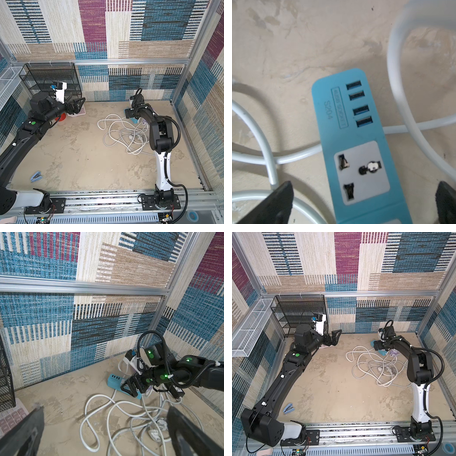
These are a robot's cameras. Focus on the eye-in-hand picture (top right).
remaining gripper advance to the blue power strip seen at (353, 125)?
~3.1 centimeters

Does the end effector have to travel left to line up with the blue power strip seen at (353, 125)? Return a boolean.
true

